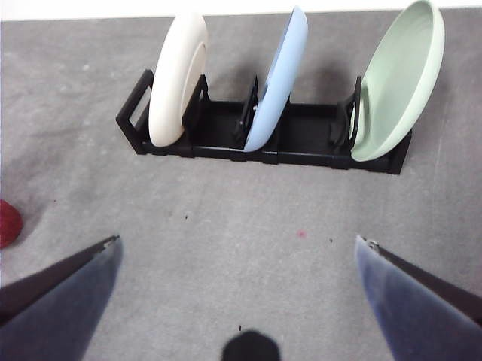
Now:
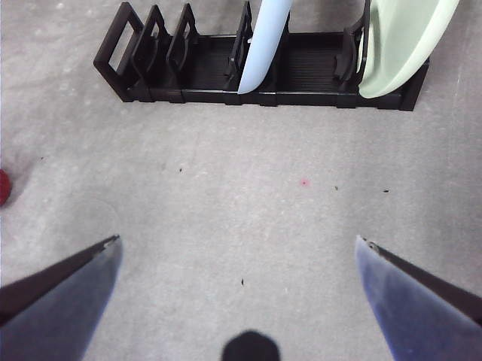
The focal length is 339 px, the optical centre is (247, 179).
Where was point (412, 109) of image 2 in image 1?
[398, 173]
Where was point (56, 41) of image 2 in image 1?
[79, 98]
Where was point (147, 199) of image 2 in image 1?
[153, 243]
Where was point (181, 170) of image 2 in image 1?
[186, 217]
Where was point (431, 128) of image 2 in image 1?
[416, 191]
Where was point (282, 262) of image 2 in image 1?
[279, 309]
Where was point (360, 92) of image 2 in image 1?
[352, 156]
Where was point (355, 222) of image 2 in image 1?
[349, 274]
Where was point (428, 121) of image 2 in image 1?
[413, 184]
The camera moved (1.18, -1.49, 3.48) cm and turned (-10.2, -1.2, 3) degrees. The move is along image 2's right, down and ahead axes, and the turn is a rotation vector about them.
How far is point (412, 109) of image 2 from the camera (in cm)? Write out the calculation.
Match in image 1: (398, 173)
Lens distortion: small
With the camera's turn undone = (398, 173) rotated by (10.2, 1.2, -3) degrees = (408, 103)
Shift in y = 103 − 109 = -6 px, too small to triangulate
Depth ≈ 40.8 cm
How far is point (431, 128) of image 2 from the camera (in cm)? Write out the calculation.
Match in image 1: (416, 191)
Lens distortion: small
With the camera's turn undone = (416, 191) rotated by (10.2, 1.2, -3) degrees = (426, 121)
Shift in y = 121 − 128 = -7 px, too small to triangulate
Depth ≈ 39.6 cm
